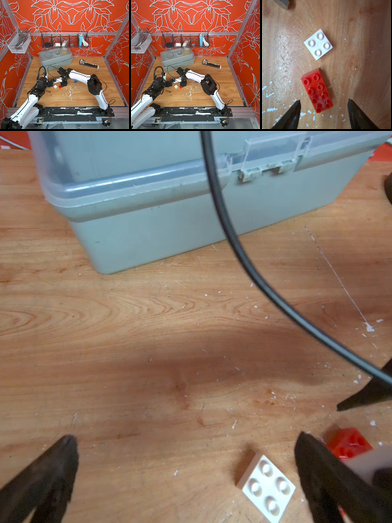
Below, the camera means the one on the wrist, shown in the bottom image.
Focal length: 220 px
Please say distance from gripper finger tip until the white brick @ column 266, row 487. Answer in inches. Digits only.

5.0

